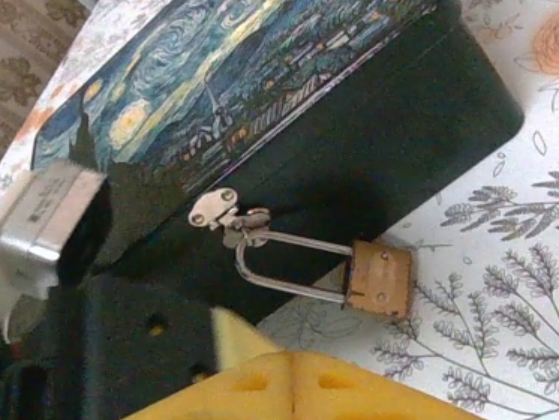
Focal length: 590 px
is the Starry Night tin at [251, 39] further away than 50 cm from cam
No.
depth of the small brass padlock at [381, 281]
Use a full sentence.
Looking through the camera, the small brass padlock at [381, 281] is about 24.2 cm away.
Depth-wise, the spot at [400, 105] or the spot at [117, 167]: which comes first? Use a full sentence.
Of the spot at [400, 105] and the spot at [117, 167], the camera is closer to the spot at [400, 105].
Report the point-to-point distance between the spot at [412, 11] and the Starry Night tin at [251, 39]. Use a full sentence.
The spot at [412, 11] and the Starry Night tin at [251, 39] sit about 8.8 cm from each other.
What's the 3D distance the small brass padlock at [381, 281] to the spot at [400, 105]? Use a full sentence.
The distance from the small brass padlock at [381, 281] to the spot at [400, 105] is 7.2 cm.
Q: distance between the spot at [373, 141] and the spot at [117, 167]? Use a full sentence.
distance from the spot at [373, 141] to the spot at [117, 167] is roughly 12.9 cm
